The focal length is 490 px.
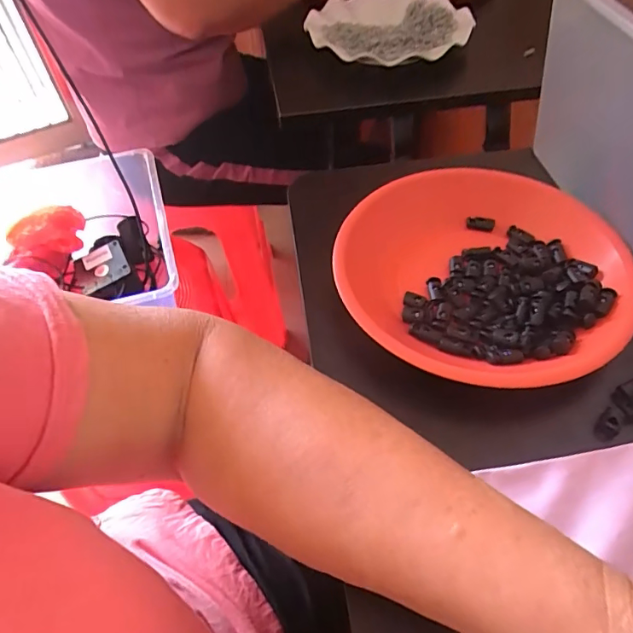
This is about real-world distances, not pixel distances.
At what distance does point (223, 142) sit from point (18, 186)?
1.679 ft

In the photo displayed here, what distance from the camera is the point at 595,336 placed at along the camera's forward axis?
29.6 centimetres

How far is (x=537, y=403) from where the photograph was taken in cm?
30.2

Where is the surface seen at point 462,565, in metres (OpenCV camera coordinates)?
(0.052, 0.088, 0.169)

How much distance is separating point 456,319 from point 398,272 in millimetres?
56

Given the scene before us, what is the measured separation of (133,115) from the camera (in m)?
0.778

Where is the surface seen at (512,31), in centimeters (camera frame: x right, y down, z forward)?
(23.9, -34.7, 59.9)

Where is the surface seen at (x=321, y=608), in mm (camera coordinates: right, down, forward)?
(4, 246, 403)

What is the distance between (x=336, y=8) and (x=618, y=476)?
0.605 meters

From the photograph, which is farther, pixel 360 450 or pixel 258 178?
pixel 258 178

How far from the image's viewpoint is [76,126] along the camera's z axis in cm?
167.6

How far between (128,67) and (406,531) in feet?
2.495

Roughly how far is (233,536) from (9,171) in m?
1.029

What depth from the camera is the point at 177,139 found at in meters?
0.840

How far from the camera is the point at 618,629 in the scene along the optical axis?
146 millimetres

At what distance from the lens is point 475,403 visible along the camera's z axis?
305 mm

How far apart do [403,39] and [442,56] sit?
5.2 cm

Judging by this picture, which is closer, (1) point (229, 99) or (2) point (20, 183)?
(1) point (229, 99)

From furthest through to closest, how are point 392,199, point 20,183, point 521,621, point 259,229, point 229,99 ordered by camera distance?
point 259,229 → point 20,183 → point 229,99 → point 392,199 → point 521,621

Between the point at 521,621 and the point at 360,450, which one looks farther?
the point at 360,450

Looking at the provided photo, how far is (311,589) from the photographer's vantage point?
1.335 ft

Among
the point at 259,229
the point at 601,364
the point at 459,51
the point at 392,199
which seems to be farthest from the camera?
the point at 259,229

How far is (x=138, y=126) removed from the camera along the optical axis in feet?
2.570
